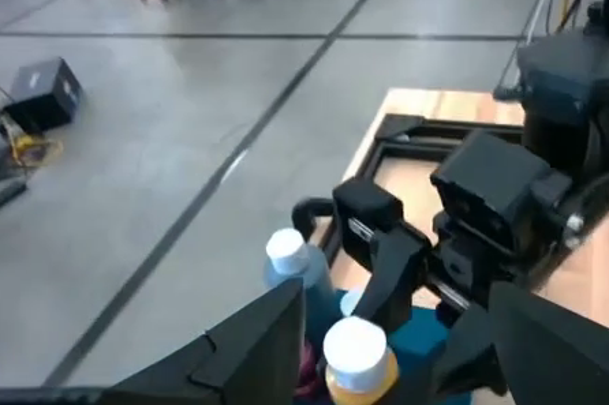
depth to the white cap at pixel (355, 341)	7.3 inches.
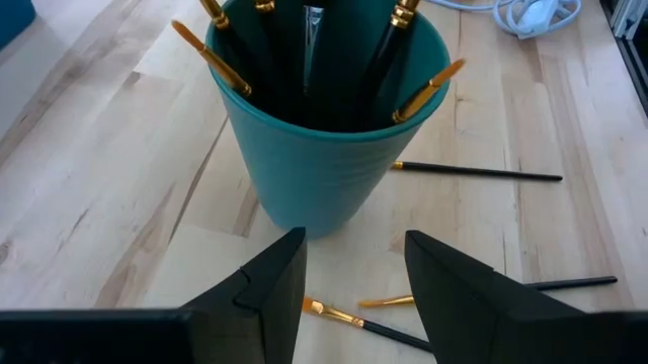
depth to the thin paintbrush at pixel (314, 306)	7.3 inches.
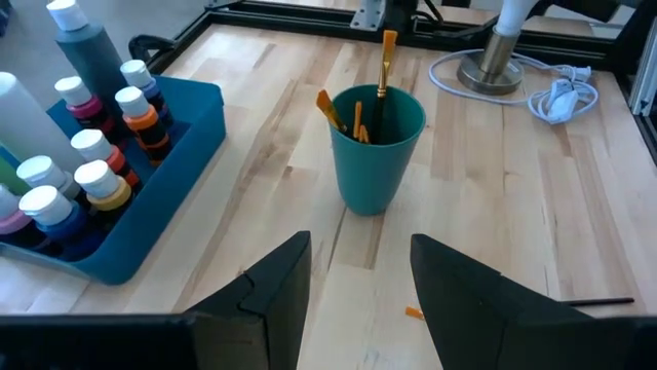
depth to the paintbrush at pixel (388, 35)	11.3 inches.
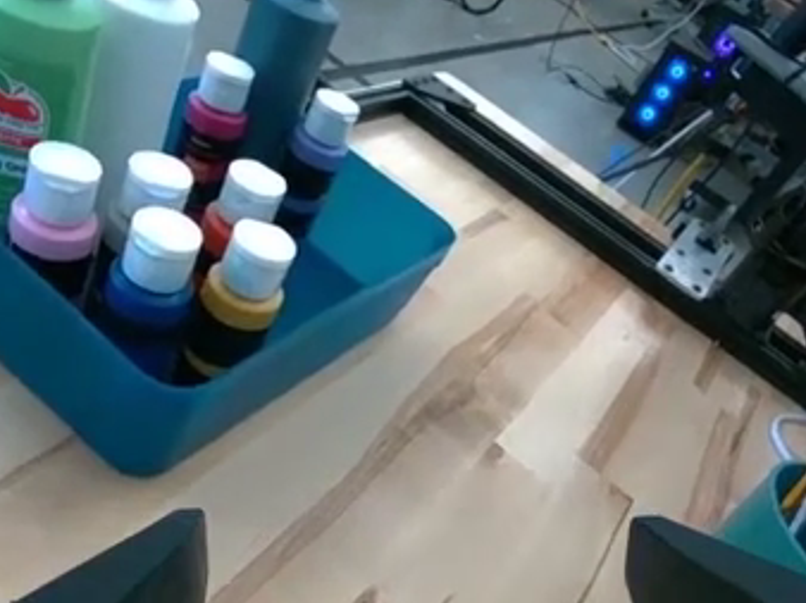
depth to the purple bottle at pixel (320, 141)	17.5 inches.
